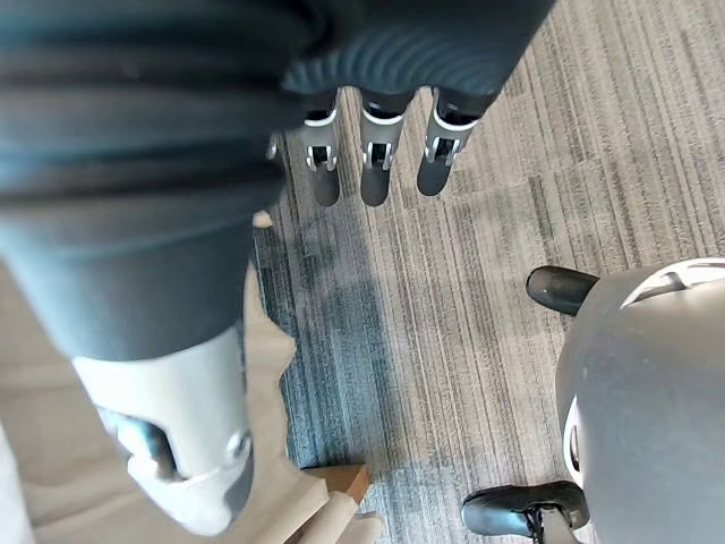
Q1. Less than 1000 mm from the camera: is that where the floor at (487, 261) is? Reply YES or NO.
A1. YES

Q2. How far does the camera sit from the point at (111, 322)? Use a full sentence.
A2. In camera coordinates, the point at (111, 322) has a depth of 62 mm.

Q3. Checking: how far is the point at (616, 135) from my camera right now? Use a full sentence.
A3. In camera coordinates, the point at (616, 135) has a depth of 539 mm.

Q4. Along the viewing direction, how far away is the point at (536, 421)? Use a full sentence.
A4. From the viewpoint of this photo, the point at (536, 421) is 560 mm away.

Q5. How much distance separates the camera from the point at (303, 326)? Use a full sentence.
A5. From the viewpoint of this photo, the point at (303, 326) is 678 mm away.

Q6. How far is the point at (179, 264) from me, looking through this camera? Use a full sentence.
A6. Seen from the camera, the point at (179, 264) lies at a depth of 62 mm.

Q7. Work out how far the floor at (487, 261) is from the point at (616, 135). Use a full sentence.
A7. Going straight from the floor at (487, 261) to the point at (616, 135) covers 276 mm.

